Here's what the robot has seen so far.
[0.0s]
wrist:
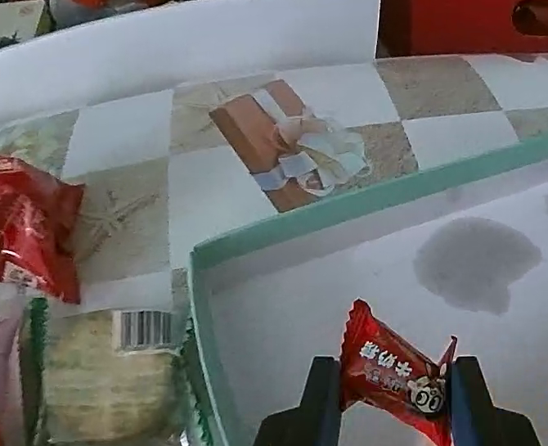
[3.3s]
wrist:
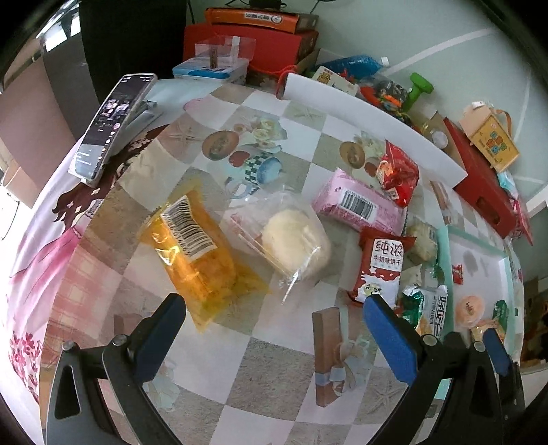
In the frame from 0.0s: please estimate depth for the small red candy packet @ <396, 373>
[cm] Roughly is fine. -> 12 centimeters
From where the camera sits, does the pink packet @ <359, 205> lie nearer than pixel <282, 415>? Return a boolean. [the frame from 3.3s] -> False
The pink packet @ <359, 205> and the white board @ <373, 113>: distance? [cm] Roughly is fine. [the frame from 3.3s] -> 23 centimeters
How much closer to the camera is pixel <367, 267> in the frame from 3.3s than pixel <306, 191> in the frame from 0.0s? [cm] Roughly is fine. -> 6 centimeters
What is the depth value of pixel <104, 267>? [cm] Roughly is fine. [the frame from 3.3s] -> 14 centimeters
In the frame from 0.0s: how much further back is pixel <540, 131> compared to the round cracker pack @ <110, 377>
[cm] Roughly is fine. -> 8 centimeters
